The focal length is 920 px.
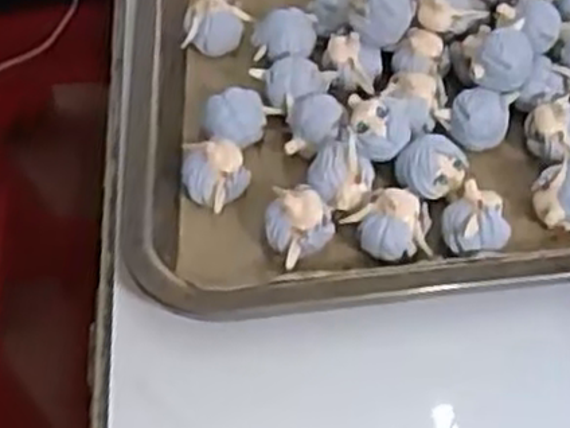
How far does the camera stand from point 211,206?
37.8 centimetres

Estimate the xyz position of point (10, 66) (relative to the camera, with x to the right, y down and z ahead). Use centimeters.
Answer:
(-28.9, -15.7, 99.6)

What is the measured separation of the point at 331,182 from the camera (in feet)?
1.162

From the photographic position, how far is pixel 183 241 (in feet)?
1.232

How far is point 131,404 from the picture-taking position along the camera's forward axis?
1.118 feet

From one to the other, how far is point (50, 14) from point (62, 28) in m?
0.019

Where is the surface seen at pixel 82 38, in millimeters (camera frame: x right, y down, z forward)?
(-212, -186, 985)

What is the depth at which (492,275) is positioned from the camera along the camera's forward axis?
0.327 m

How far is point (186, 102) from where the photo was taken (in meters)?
0.413

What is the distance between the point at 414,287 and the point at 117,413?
11.4cm

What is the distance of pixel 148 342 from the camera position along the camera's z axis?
35.4cm

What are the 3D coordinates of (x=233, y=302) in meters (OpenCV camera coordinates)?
(-0.018, 0.030, 0.330)

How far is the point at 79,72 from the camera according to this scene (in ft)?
3.324

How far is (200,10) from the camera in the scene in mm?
425
